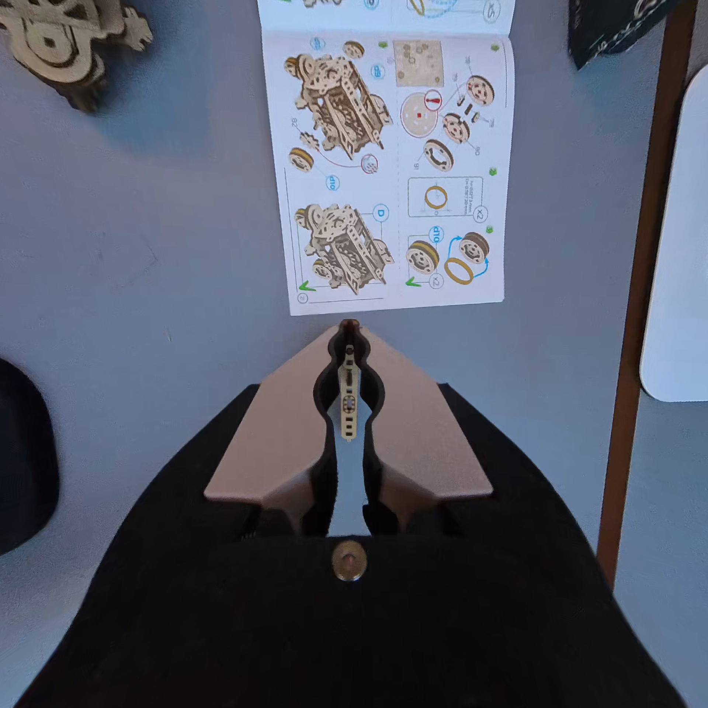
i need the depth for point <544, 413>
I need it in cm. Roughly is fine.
22 centimetres

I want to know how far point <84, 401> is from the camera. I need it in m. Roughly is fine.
0.18 metres

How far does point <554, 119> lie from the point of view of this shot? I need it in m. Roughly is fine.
0.18 metres

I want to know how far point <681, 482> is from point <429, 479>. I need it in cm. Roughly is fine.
31 centimetres

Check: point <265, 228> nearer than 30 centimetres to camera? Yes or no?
yes

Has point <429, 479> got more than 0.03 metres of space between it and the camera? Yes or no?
yes

